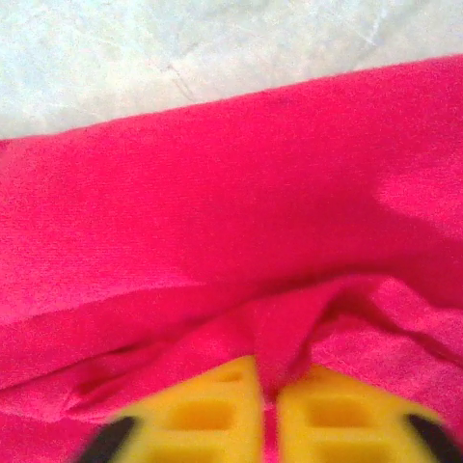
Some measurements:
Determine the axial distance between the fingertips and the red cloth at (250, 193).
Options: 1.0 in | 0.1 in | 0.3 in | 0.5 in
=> 1.0 in
